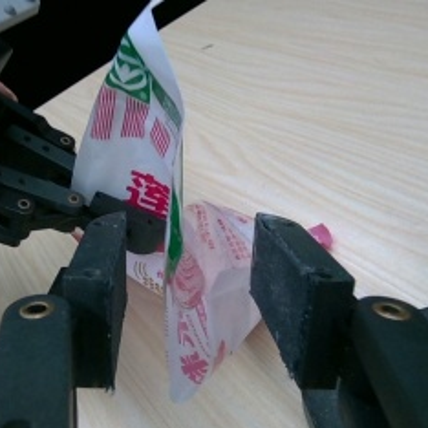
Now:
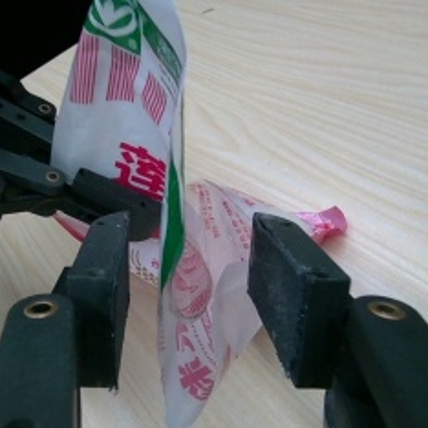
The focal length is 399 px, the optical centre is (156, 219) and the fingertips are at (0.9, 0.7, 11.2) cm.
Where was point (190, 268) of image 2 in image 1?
[189, 275]
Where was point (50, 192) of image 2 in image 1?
[71, 212]
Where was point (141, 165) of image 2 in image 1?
[149, 189]
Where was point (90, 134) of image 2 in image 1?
[106, 164]
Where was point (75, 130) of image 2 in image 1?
[94, 161]
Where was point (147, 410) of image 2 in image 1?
[153, 406]
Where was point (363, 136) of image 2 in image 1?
[347, 160]
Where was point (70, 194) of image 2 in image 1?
[88, 214]
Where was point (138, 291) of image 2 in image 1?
[143, 299]
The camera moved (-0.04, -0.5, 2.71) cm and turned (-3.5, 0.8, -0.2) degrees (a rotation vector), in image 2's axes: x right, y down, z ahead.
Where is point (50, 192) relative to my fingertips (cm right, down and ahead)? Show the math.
In image 1: (71, 212)
Lens distortion: small
Without the rotation = (71, 212) rotated by (3.5, -0.8, 0.2) degrees = (65, 187)
Shift in x = 65 − 50 = 15 px
Pixels from centre = 65 − 156 = -91 px
Depth = (focal length × move right − pixels from centre × move ahead) ÷ shift = (399 × (-0.04) − (-91) × 2.71) ÷ 15 = (-15.96 − (-246.61)) ÷ 15 = 230.65 ÷ 15 = 15.4 cm
Right of the camera = (x − centre x) × depth ÷ focal length = (50 − 156) × 15.4 ÷ 399 = -4.1 cm
Down from the camera = (y − centre y) × depth ÷ focal length = (192 − 219) × 15.4 ÷ 399 = -1.0 cm
Offset = (right, down, depth) − fingertips = (-4.1, -1.0, 15.4) − (0.9, 0.7, 11.2) = (-5.0, -1.7, 4.2) cm
Between the fingers? no
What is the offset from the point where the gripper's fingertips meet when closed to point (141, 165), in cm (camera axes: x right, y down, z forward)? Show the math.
In image 1: (149, 189)
Lens distortion: small
Without the rotation = (149, 189) rotated by (3.5, -0.8, 0.2) degrees = (144, 164)
Shift in x = 144 − 141 = 3 px, too small to triangulate
Depth ≈ 15.3 cm
Right of the camera = (x − centre x) × depth ÷ focal length = (141 − 156) × 15.3 ÷ 399 = -0.6 cm
Down from the camera = (y − centre y) × depth ÷ focal length = (165 − 219) × 15.3 ÷ 399 = -2.1 cm
Offset = (right, down, depth) − fingertips = (-0.6, -2.1, 15.3) − (0.9, 0.7, 11.2) = (-1.5, -2.8, 4.1) cm
Between the fingers? no
